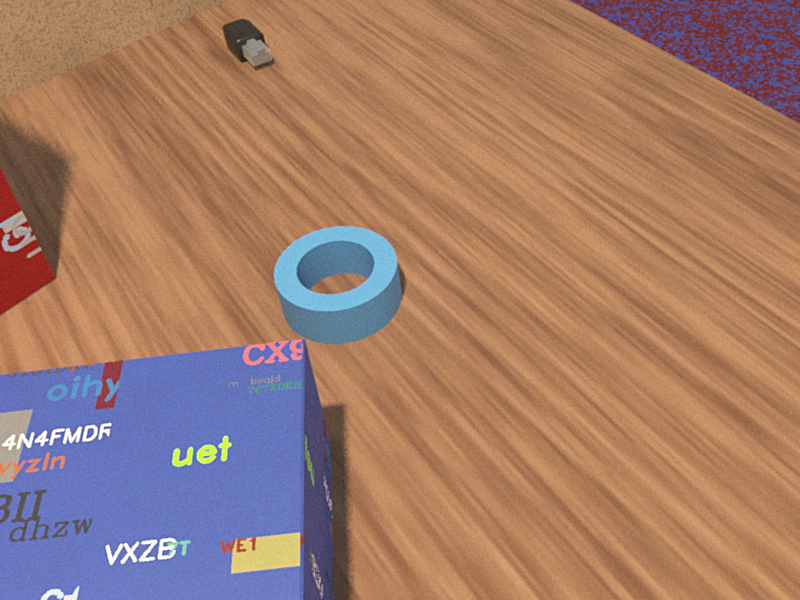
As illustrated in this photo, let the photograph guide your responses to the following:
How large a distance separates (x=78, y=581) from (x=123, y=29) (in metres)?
0.405

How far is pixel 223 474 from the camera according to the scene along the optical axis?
25.1cm

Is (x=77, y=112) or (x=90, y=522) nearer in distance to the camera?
(x=90, y=522)

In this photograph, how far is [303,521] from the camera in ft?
0.783

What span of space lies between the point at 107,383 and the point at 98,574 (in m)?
0.066

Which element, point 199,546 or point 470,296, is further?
point 470,296

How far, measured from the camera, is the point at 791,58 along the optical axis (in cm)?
165.7

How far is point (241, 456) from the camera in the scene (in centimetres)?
25.5

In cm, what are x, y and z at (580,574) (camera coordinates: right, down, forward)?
(5.7, 8.6, 28.1)

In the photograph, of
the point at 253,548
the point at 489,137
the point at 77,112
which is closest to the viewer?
the point at 253,548

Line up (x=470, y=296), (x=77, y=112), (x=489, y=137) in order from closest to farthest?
1. (x=470, y=296)
2. (x=489, y=137)
3. (x=77, y=112)

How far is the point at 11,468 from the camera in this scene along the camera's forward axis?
26.0 cm

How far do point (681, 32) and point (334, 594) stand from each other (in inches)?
66.80

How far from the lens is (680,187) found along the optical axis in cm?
40.9

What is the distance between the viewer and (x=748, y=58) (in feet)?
5.480

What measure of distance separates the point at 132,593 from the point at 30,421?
0.072 m

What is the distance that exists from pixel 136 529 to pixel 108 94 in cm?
34.2

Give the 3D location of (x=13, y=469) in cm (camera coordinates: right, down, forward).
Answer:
(-11.2, 4.9, 25.9)

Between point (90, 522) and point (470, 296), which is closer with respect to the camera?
point (90, 522)

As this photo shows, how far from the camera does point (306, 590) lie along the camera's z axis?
23.0 centimetres

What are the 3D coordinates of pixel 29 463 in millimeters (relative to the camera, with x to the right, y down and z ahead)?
(-107, 47, 260)

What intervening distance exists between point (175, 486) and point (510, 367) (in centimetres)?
14.3

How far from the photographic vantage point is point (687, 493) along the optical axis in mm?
298
